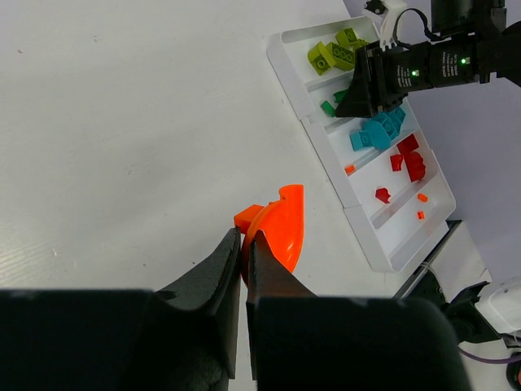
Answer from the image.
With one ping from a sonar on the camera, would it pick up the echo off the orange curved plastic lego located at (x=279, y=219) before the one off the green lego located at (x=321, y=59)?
Yes

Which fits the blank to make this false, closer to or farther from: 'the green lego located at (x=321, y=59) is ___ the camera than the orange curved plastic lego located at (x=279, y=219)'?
Closer to

